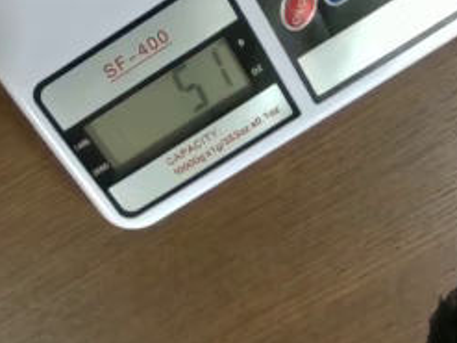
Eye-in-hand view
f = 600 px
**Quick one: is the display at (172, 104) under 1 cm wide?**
no

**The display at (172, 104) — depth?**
approximately 19.2 cm

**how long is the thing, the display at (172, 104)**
approximately 5.1 cm

